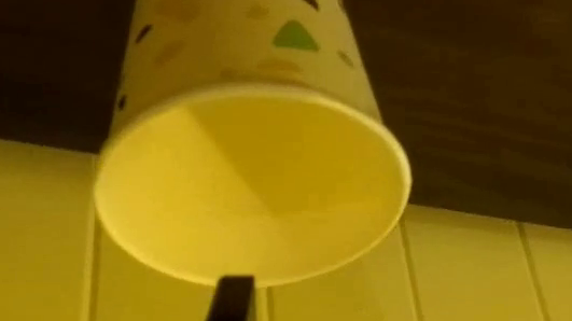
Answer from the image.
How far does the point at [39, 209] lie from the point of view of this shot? Relative to the camera, the point at [39, 209] sits at a depth of 36.1 centimetres.
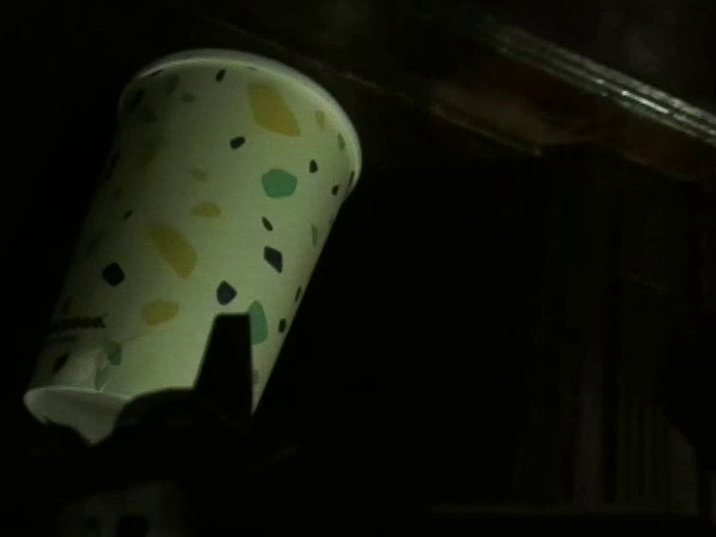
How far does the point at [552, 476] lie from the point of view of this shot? Relative to the camera, the point at [552, 476] sits at a depth of 19.0 centimetres.
